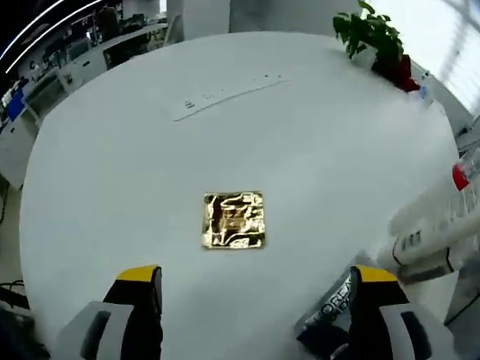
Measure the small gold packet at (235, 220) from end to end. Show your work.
True size ~ 6.2 cm
Opposite edges: (204, 220), (263, 220)
Size in the image = 263 - 204 = 59 px
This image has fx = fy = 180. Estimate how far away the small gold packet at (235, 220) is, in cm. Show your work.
Depth = focal length * true size / size in the image = 180 * 6.2 / 59 = 18.9 cm
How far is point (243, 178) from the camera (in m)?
0.215
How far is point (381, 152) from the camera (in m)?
0.272
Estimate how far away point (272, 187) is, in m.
0.212
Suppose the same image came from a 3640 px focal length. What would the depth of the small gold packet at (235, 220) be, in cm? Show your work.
Depth = focal length * true size / size in the image = 3640 * 6.2 / 59 = 382.5 cm
